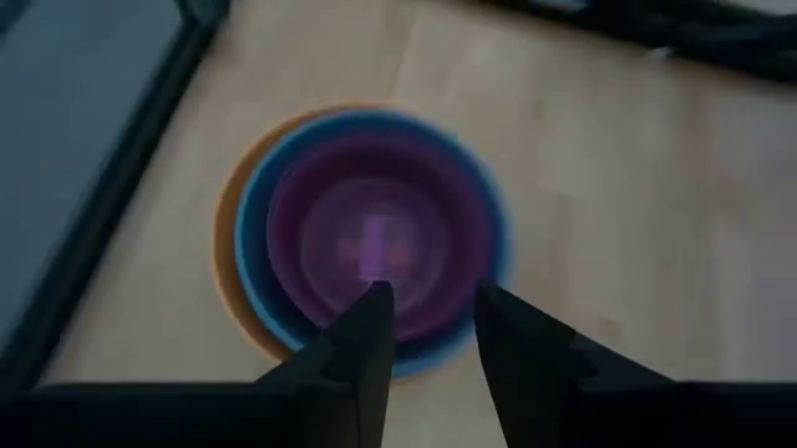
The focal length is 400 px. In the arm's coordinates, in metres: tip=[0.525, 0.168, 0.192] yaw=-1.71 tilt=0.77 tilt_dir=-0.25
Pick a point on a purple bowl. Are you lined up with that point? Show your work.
Purple bowl: at (372, 243)
Where the gripper would land, going straight down: (401, 347)
Offset right in the image ≈ -0.015 m
Offset up in the image ≈ 0.067 m
Image right, in the arm's axes = (cos(yaw), sin(yaw)) = (cos(-1.71), sin(-1.71)) = (-0.139, -0.990)
Image up, in the arm's axes = (-sin(yaw), cos(yaw)) = (0.990, -0.139)
Move = offset right · image right + offset up · image up = -0.015 · (-0.139, -0.990) + 0.067 · (0.990, -0.139) = (0.068, 0.006) m
Goal = tip + move = (0.525, 0.168) + (0.068, 0.006) = (0.593, 0.174) m
Length of the move = √(0.068² + 0.006²) = 0.068 m
Lined up (within 0.02 m)? 0.068 ≥ 0.02, so no
